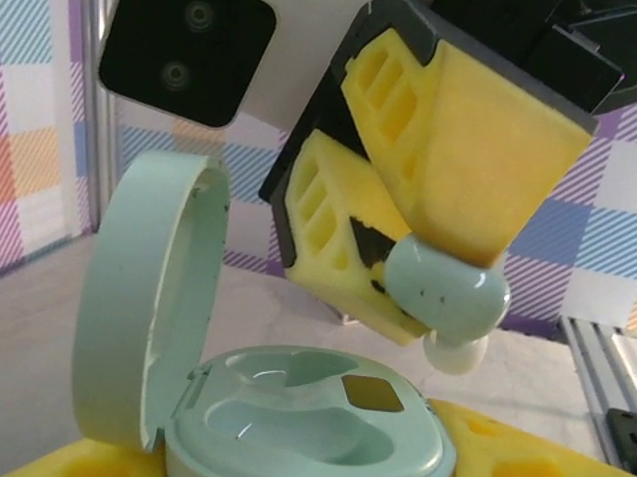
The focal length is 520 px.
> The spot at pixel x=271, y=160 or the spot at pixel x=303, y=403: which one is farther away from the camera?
the spot at pixel x=271, y=160
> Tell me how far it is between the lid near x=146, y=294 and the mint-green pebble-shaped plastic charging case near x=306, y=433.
roughly 30 millimeters
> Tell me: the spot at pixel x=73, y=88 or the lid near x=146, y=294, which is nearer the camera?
The lid near x=146, y=294 is the nearer one.
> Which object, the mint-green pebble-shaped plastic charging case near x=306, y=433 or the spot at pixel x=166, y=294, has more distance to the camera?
That would be the spot at pixel x=166, y=294.
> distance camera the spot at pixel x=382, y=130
Somewhere near 102 millimeters.
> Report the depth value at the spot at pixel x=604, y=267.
712 millimeters from the camera.
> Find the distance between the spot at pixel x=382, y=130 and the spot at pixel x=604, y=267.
Close to 718 millimeters.
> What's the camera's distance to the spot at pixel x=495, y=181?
87 millimeters, roughly.
